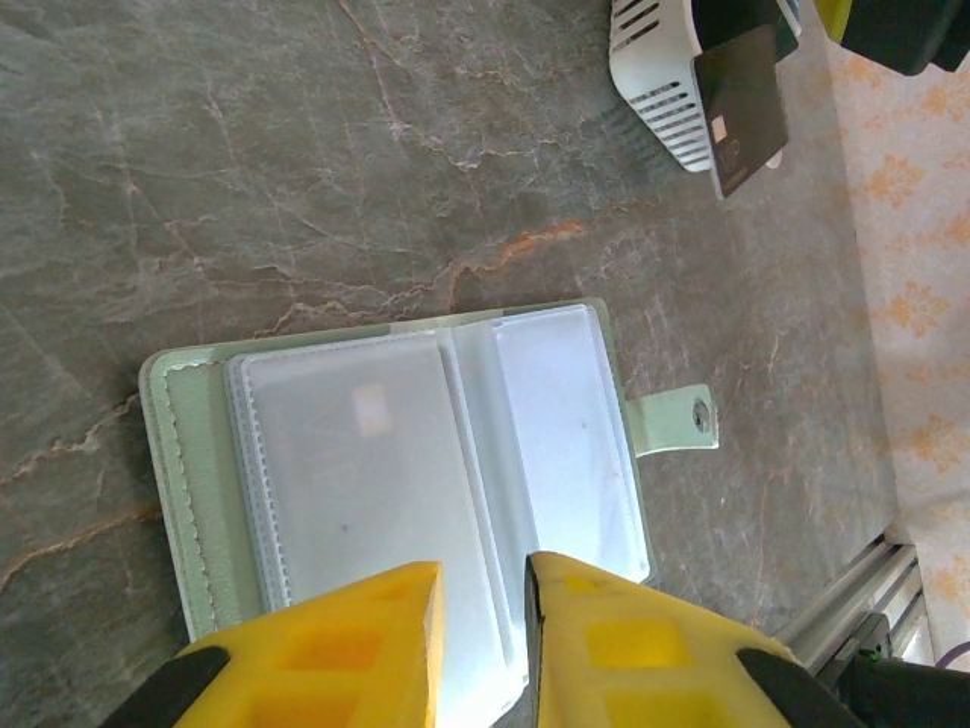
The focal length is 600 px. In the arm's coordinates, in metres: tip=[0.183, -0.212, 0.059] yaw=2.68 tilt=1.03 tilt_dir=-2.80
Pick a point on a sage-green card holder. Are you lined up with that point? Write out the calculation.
Sage-green card holder: at (175, 455)
Going straight down, the gripper lands at: (338, 568)
Error right in the image ≈ -0.033 m
Error up in the image ≈ 0.022 m
Image right, in the arm's axes = (cos(yaw), sin(yaw)) = (cos(2.68), sin(2.68)) = (-0.895, 0.445)
Image up, in the arm's axes = (-sin(yaw), cos(yaw)) = (-0.445, -0.895)
Move = error right × image right + error up × image up = -0.033 × (-0.895, 0.445) + 0.022 × (-0.445, -0.895) = (0.020, -0.034) m
New position = tip + move = (0.183, -0.212) + (0.020, -0.034) = (0.203, -0.246) m
Length of the move = √(0.020² + (-0.034)²) = 0.039 m
Lined up (within 0.02 m)? 0.039 ≥ 0.02, so no
